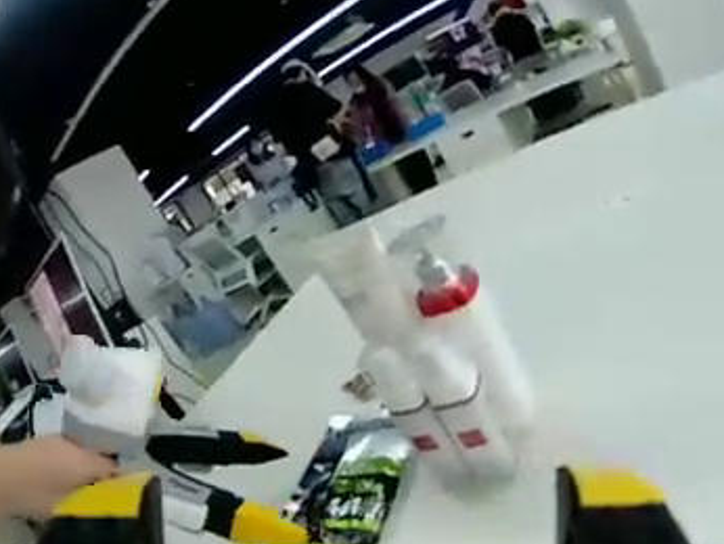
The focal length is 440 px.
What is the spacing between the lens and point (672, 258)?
34.6 centimetres

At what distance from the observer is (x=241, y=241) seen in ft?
11.032

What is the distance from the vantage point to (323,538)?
29.1 cm

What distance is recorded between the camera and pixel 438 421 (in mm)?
252

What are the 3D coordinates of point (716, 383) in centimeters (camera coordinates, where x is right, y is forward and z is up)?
(23.2, 21.0, -7.1)

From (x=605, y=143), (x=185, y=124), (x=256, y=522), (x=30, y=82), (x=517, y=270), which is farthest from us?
(x=185, y=124)

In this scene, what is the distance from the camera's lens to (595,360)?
307 mm

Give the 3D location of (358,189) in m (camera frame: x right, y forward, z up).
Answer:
(-0.018, 2.566, 0.489)

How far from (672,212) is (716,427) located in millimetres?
312

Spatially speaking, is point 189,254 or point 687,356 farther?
point 189,254

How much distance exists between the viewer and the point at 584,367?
0.307m

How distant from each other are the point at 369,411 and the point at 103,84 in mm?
3972

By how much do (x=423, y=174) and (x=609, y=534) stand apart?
3816 millimetres

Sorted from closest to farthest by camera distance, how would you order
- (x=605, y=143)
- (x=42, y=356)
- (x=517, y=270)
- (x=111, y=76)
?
(x=517, y=270) → (x=605, y=143) → (x=111, y=76) → (x=42, y=356)

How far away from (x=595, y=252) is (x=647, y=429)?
264 mm

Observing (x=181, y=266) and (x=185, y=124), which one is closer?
(x=181, y=266)

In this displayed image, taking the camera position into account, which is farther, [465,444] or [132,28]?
[132,28]

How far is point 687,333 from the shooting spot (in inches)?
10.34

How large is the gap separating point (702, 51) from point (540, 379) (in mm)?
2647

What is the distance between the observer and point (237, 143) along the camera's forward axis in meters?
4.879

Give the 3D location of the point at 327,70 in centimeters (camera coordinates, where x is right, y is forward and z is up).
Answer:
(-43.5, 517.1, 257.5)

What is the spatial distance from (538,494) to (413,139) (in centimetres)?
286.5

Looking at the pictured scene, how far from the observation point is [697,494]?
6.33 inches
